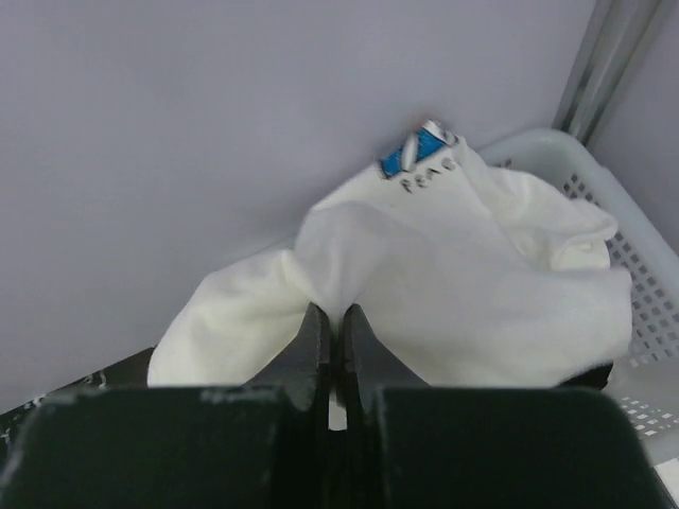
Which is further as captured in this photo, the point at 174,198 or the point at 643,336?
the point at 643,336

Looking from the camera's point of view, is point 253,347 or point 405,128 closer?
point 253,347

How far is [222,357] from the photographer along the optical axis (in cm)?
15.0

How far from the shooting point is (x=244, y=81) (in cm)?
22.5

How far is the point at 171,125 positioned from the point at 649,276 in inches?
14.21

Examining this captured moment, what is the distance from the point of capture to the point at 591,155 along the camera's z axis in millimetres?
367

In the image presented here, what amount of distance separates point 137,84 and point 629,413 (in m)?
0.404

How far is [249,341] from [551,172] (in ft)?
1.145

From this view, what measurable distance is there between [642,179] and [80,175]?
16.11 inches

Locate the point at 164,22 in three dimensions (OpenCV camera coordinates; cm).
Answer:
(-8.0, -10.5, 18.3)

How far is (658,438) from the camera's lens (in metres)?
0.278

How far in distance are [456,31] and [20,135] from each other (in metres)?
0.244

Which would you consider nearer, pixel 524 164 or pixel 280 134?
pixel 280 134

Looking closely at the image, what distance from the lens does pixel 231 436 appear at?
32 millimetres

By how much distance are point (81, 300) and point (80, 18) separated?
0.857ft

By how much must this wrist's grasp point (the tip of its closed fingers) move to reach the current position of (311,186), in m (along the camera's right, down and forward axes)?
(-0.024, -0.078, 0.186)

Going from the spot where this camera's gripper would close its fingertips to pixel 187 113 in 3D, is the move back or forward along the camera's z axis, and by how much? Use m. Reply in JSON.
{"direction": "forward", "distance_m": 0.081}

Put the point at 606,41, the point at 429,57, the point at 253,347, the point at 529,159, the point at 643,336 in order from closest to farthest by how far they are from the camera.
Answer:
the point at 253,347, the point at 429,57, the point at 606,41, the point at 643,336, the point at 529,159

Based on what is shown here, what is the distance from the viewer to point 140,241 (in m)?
0.316

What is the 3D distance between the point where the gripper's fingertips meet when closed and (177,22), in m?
0.149

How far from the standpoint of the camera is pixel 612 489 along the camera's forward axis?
0.029m

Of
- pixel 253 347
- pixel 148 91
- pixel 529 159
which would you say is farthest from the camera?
pixel 529 159

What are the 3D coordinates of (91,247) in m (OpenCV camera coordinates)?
(-0.184, -0.008, 0.301)

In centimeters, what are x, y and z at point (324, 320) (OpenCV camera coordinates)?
(-0.6, 1.8, 12.2)

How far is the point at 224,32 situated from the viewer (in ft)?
0.644

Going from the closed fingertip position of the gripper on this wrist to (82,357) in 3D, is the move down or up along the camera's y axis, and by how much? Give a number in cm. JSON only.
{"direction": "down", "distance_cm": 9.2}

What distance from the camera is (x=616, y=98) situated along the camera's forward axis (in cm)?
31.9
